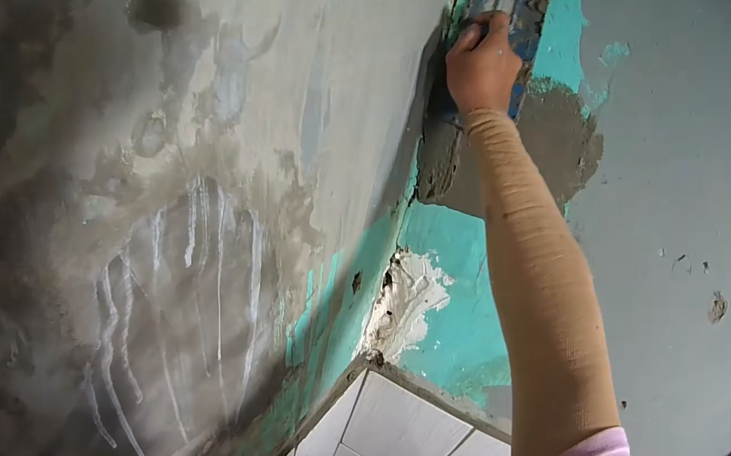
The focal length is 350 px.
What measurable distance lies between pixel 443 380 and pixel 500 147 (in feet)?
1.52

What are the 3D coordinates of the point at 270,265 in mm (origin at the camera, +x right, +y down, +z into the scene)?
(-70, 27, 250)

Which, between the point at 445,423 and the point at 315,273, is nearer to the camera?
the point at 315,273

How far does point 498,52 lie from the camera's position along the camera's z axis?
12.26 inches

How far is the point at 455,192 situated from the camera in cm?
47.3

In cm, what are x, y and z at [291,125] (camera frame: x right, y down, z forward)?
(-4.5, -6.6, 21.1)

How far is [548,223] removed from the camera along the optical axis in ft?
0.88

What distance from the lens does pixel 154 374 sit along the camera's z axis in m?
0.17

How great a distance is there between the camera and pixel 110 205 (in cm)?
11.6

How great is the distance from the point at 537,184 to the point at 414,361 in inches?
17.46

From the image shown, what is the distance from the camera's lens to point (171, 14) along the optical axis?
0.347 feet

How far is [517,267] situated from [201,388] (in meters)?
0.26

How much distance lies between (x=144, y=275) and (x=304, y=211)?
5.49 inches

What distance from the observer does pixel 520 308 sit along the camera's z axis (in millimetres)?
251

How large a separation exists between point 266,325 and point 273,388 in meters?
0.11

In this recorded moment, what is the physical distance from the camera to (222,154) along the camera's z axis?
168 mm

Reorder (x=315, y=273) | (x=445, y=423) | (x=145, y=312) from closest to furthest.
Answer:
(x=145, y=312), (x=315, y=273), (x=445, y=423)

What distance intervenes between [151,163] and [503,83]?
332mm

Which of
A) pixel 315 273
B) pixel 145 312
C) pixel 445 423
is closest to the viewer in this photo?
pixel 145 312

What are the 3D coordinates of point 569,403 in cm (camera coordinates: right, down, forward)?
(14.1, 11.1, 18.3)

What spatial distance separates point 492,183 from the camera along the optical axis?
305 millimetres
